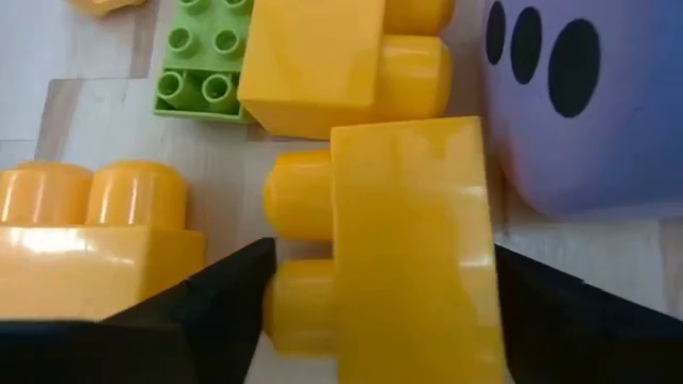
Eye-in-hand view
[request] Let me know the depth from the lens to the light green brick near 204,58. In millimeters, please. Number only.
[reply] 96
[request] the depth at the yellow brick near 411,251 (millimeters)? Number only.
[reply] 77
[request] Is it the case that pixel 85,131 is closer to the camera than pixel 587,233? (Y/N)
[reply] N
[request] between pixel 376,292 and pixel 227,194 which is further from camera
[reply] pixel 227,194
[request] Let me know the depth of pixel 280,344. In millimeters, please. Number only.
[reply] 83
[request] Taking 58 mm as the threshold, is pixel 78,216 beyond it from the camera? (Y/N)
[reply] Y
